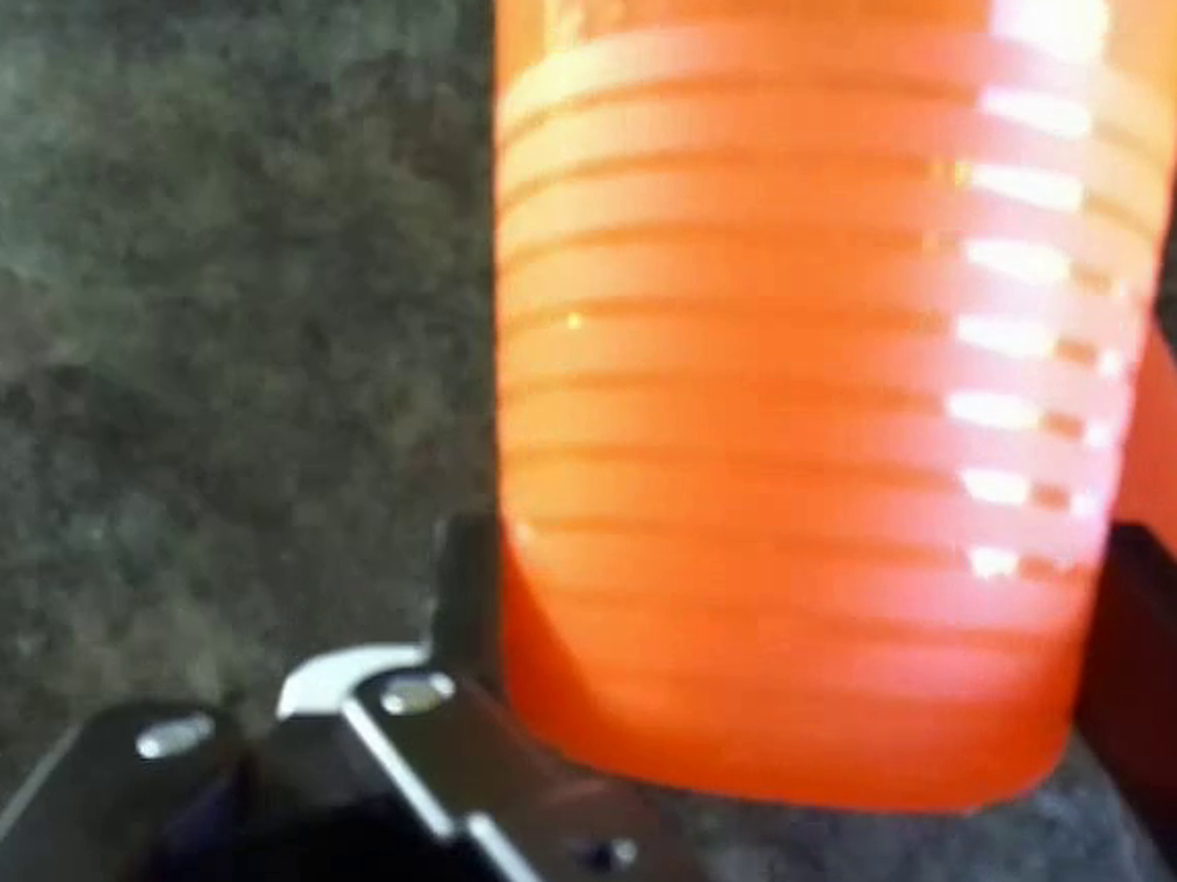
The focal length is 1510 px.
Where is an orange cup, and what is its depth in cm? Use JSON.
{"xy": [847, 19], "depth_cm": 12.2}
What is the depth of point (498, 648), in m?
0.135
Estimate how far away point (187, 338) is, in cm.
20.3
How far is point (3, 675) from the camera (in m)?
0.194
